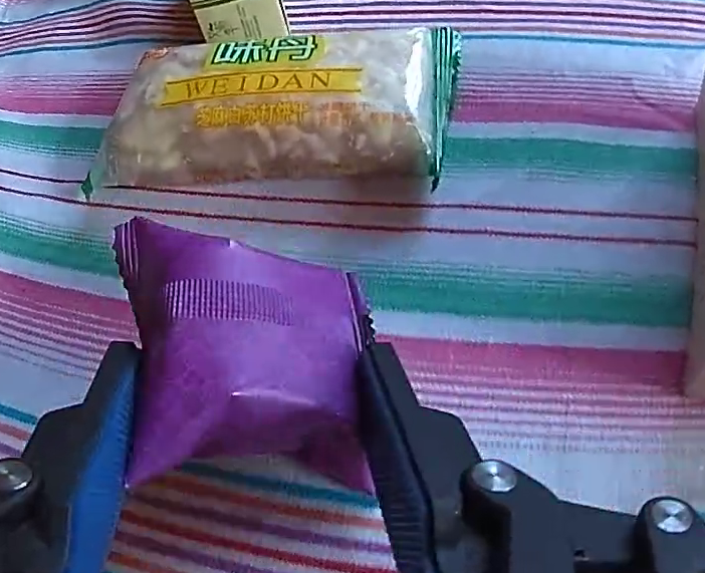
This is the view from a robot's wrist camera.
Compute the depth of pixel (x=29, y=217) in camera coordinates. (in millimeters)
It's about 177 millimeters away.
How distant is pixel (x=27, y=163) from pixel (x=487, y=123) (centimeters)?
About 15.4 centimeters.
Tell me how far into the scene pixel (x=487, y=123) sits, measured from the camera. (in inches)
Looks like 6.9 inches.
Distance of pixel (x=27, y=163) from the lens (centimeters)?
19.0 centimeters or so.
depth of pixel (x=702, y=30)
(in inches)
Depth: 7.2 inches.
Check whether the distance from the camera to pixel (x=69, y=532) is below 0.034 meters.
No.
